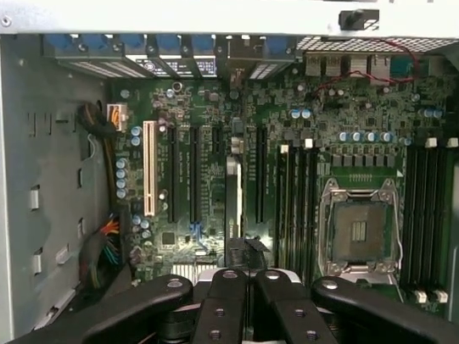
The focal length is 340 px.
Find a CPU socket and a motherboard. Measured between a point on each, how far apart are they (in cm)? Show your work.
CPU socket: pixel (359, 230), depth ≈ 32.0 cm
Motherboard: pixel (321, 168), depth ≈ 31.5 cm
Offset across the image ≈ 7.1 cm
Depth offset = 32.0 - 31.5 = 0.5 cm
Straight-line distance = sqrt(offset across the image^2 + depth offset^2) = sqrt(7.1^2 + 0.5^2) = 7.1 cm
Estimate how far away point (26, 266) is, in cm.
18.4
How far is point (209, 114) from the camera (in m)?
0.31
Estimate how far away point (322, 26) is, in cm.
15.9
